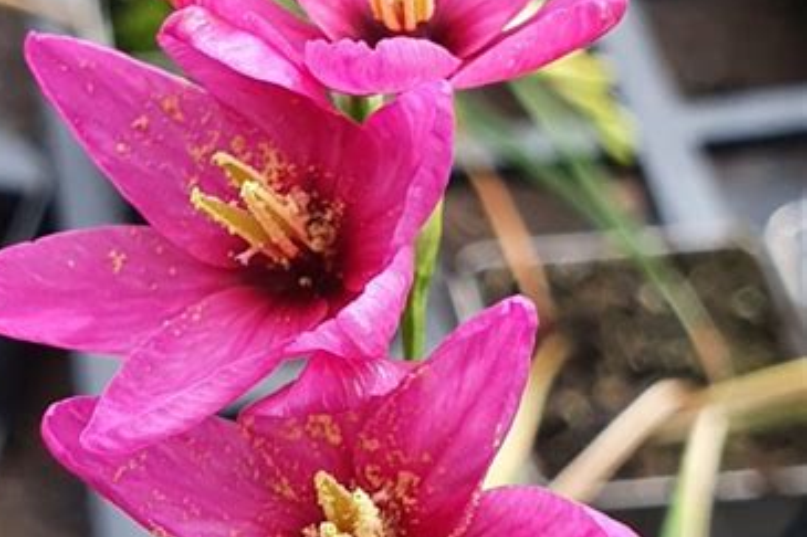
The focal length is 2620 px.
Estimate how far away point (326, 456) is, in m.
0.232
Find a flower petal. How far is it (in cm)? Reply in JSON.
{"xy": [80, 288], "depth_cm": 22.9}
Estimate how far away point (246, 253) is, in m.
0.236
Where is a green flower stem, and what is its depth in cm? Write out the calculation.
Position in the image: (421, 286)
Edge pixels: (407, 356), (441, 199)
Apparent span = √((441 - 407)² + (356 - 199)²) = 161 px
Physical span ≈ 1.4 cm
Depth = focal length × physical span / apparent span = 2620 × 1.4 / 161 = 22.8 cm
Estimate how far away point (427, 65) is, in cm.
21.8
